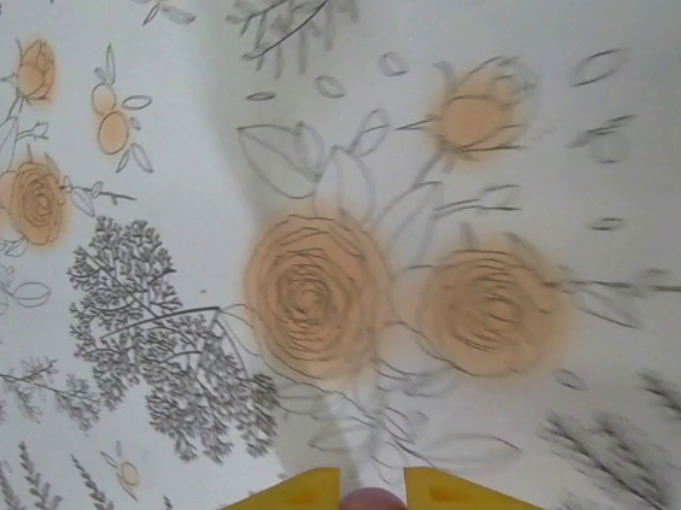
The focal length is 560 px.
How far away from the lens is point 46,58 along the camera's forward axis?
17.3 centimetres

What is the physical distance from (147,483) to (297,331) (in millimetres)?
78

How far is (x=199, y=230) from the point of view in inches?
5.79

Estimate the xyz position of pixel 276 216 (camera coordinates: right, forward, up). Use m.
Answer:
(-0.015, 0.134, 0.009)

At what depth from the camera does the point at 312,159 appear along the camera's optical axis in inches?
5.04

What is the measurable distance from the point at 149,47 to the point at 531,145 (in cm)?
10.3

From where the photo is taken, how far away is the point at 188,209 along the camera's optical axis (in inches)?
5.84

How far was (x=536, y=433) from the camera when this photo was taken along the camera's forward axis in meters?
0.107

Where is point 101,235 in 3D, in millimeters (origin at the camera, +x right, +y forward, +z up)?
(-70, 167, 6)

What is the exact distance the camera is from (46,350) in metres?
0.187

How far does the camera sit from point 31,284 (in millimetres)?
187

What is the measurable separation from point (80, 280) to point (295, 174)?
0.086 m

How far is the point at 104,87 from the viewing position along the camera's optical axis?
0.161m

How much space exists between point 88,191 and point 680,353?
0.516 ft

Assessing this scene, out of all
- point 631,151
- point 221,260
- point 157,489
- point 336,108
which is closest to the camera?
point 631,151

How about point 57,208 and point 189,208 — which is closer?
point 189,208

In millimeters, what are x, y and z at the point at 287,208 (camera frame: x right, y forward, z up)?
(-12, 132, 11)

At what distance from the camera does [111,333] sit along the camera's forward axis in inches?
6.64

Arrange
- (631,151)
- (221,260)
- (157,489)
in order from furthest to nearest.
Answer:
(157,489), (221,260), (631,151)

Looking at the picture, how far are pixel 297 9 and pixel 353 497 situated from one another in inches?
4.05

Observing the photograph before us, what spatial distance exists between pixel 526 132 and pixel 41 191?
15.0 cm

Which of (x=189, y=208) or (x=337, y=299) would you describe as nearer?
(x=337, y=299)

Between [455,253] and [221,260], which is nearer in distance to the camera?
[455,253]
